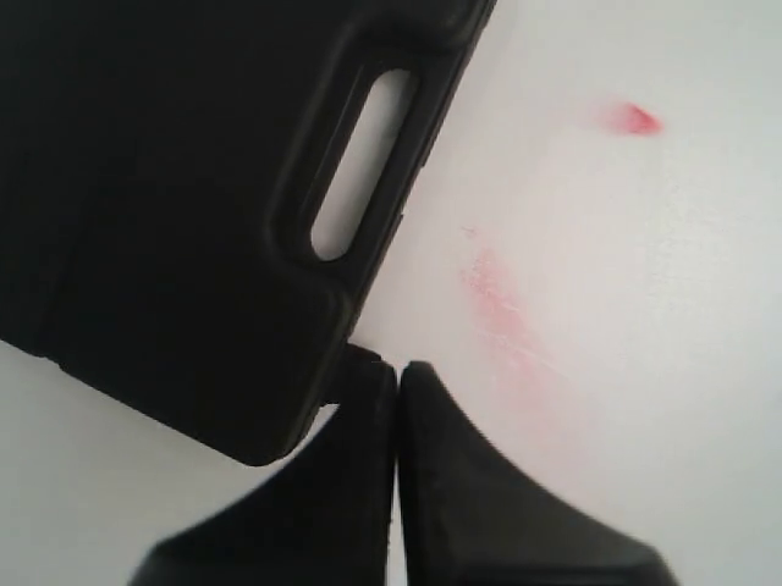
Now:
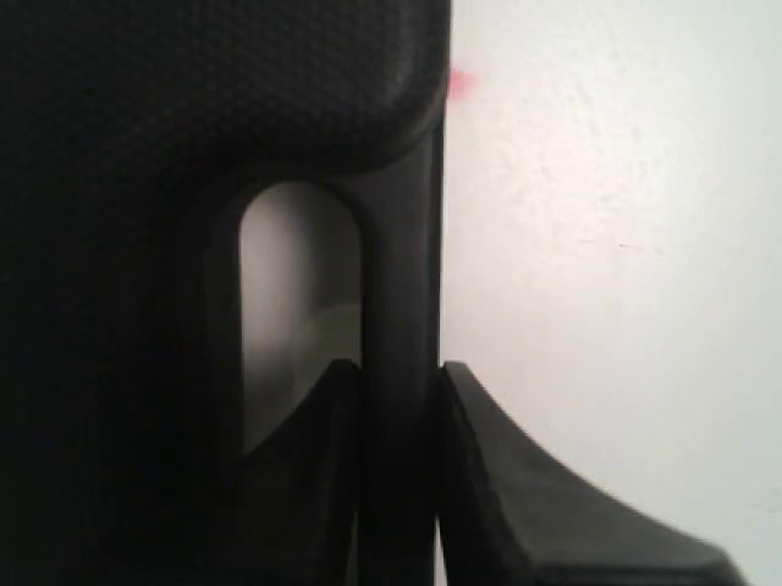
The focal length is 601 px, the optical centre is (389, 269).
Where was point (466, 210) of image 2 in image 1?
[650, 193]
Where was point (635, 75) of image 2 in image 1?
[757, 153]
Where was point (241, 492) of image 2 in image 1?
on the gripper
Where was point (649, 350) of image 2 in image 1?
[726, 295]
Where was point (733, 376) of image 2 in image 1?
[770, 325]
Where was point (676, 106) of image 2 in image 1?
[774, 175]
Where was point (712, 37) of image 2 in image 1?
out of view
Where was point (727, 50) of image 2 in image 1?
out of view
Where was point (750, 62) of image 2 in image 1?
out of view
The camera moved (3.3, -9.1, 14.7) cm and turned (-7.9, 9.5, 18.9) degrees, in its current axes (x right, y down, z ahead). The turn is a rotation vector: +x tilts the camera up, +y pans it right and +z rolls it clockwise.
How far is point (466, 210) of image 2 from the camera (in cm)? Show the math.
Same point in image 1: (650, 193)
Lens distortion: small
Without the rotation = (650, 193) rotated by (7.9, -9.5, -18.9) degrees = (496, 50)
Shift in y = 50 − 210 = -160 px
Pixels from centre = 50 − 269 = -219 px
Depth = (focal length × move down − pixels from centre × move ahead) ÷ shift = (601 × (-9.1) − (-219) × 14.7) ÷ (-160) = (-5469.1 − (-3219.3)) ÷ (-160) = -2249.8 ÷ (-160) = 14.1 cm
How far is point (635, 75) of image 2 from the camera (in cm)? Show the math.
Same point in image 1: (757, 153)
Lens distortion: small
Without the rotation = (757, 153) rotated by (7.9, -9.5, -18.9) degrees = (580, -18)
Shift in y = -18 − 75 = -93 px
Pixels from centre = -18 − 269 = -287 px
Depth = (focal length × move down − pixels from centre × move ahead) ÷ shift = (601 × (-9.1) − (-287) × 14.7) ÷ (-93) = (-5469.1 − (-4218.9)) ÷ (-93) = -1250.2 ÷ (-93) = 13.4 cm
